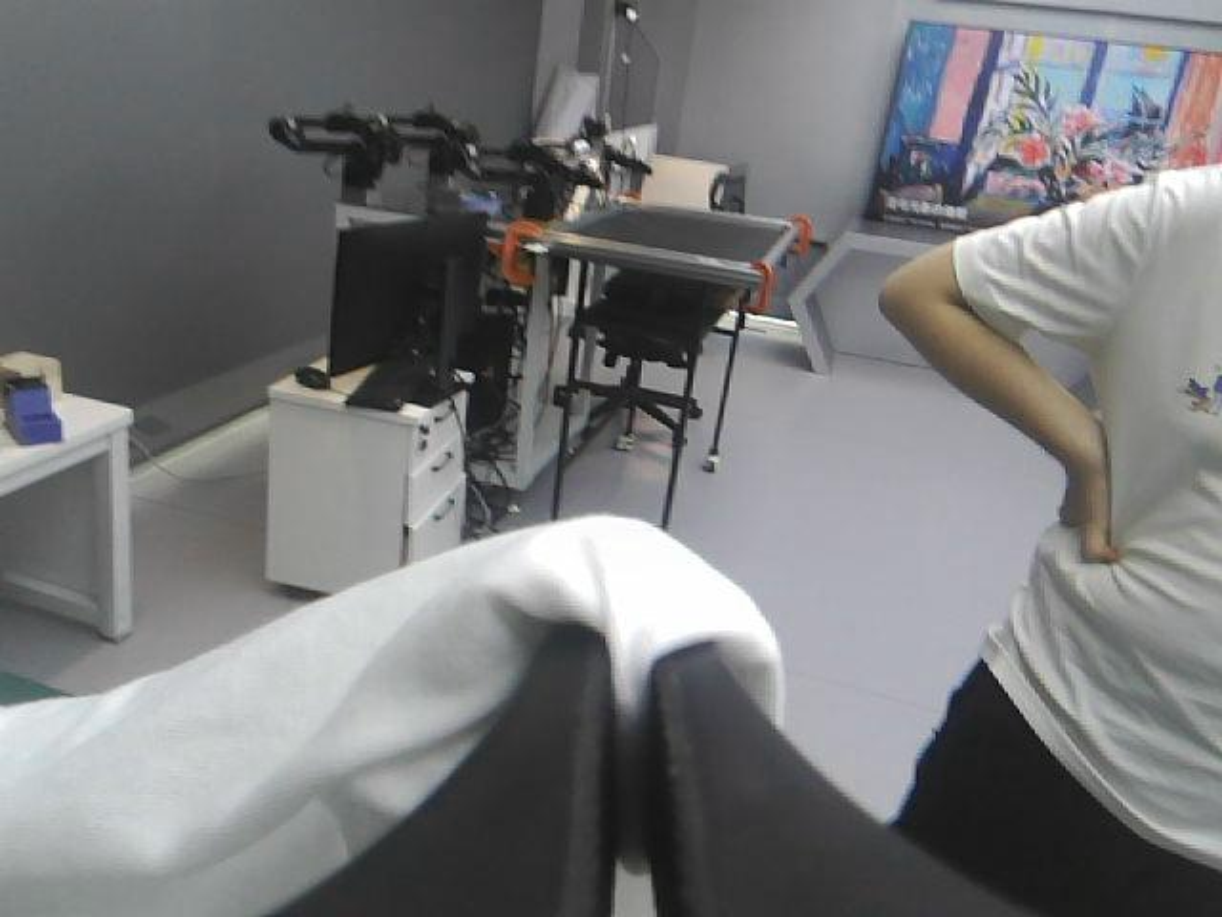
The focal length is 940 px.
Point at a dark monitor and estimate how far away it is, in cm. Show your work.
Pixel: (405, 304)
Endpoints: (399, 374), (414, 220)
Size in the image = √((414 - 399)² + (374 - 220)²) = 155 px
Actual size ≈ 40.1 cm
Distance from the camera = focal length · actual size / size in the image = 940 · 40.1 / 155 = 243.2 cm
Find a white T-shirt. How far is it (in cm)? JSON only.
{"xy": [1104, 654], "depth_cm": 90.5}
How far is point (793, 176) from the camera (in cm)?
439.6
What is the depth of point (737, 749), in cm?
8.2
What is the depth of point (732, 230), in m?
2.97
